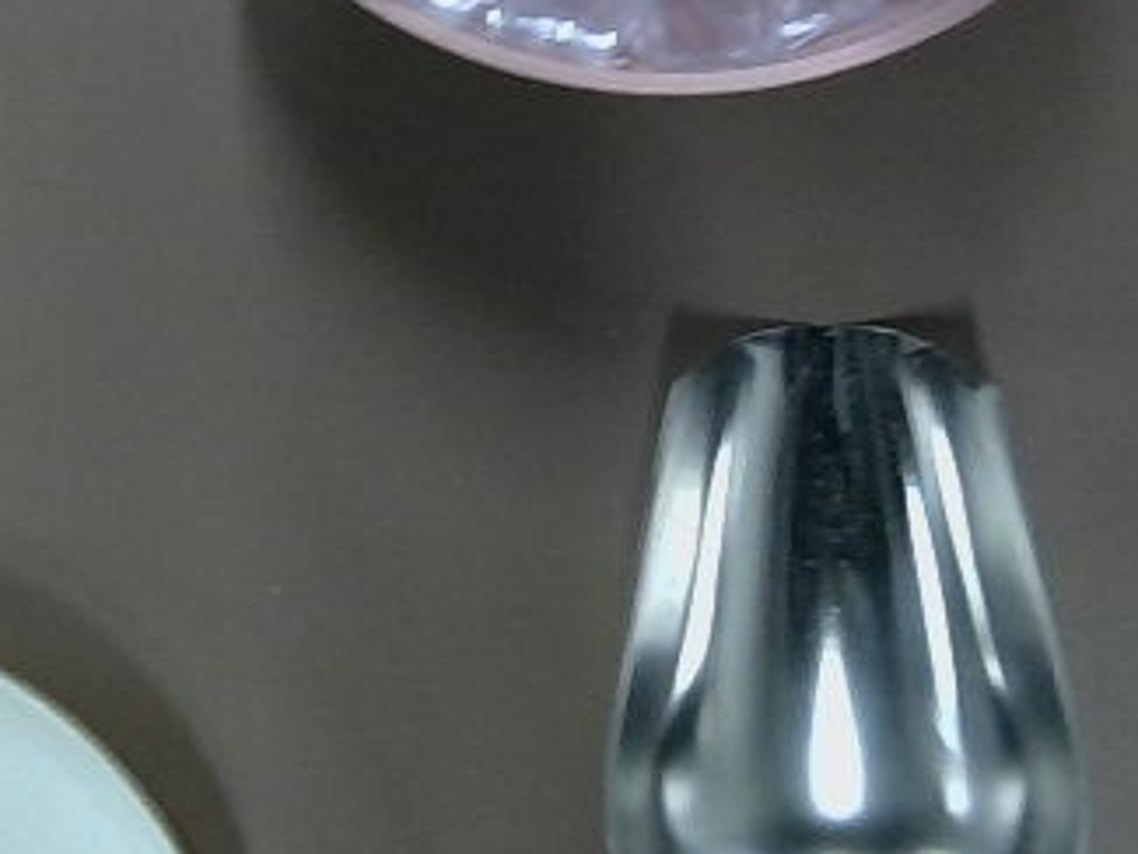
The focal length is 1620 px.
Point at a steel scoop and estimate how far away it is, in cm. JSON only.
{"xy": [842, 687], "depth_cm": 34.0}
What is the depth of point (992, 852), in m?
0.335
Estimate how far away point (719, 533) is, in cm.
34.7
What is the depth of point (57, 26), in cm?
37.9
